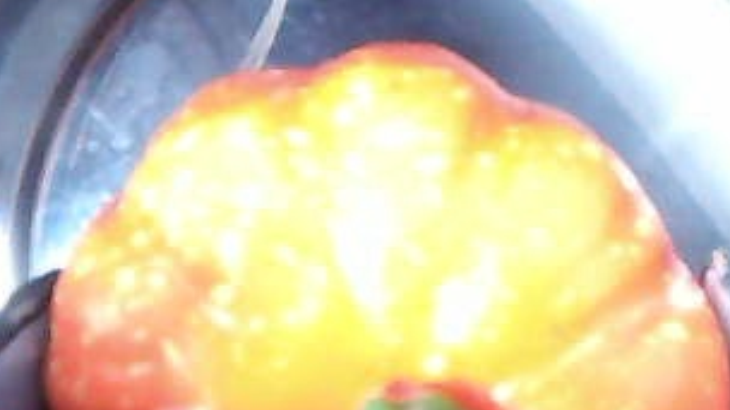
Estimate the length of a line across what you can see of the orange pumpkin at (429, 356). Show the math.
Actual size ≈ 7.0 cm
Edges: (49, 356), (726, 356)
Size in the image = 726 - 49 = 677 px
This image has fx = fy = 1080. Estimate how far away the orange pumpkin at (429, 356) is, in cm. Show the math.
Depth = focal length * actual size / size in the image = 1080 * 7.0 / 677 = 11.2 cm
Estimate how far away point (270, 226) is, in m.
0.111
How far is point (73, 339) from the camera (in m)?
0.112
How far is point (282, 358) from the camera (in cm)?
10.8
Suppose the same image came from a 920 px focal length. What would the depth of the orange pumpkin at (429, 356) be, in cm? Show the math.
Depth = focal length * actual size / size in the image = 920 * 7.0 / 677 = 9.5 cm
